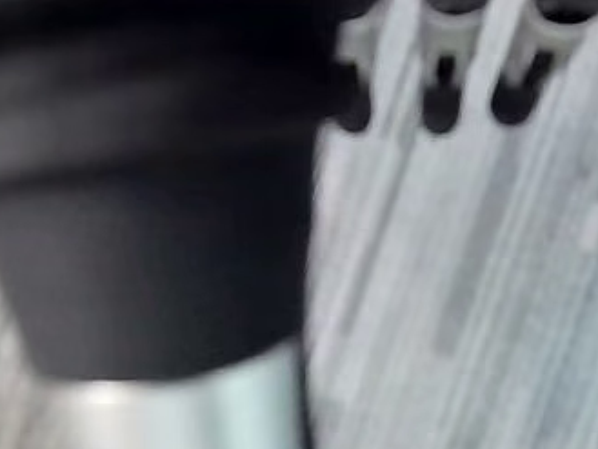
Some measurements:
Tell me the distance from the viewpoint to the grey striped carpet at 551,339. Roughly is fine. About 20 inches
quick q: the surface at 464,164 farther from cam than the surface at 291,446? Yes
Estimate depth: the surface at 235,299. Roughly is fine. About 2 inches
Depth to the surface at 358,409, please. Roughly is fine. About 23 inches
